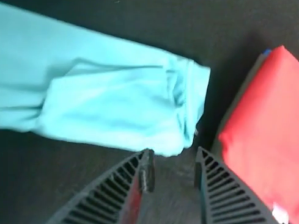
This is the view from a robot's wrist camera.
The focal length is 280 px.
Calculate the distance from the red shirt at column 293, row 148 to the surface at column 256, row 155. 4.0 cm
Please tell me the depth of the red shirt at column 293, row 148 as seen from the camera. 26.3 cm
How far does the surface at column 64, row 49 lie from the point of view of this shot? 30.3 cm
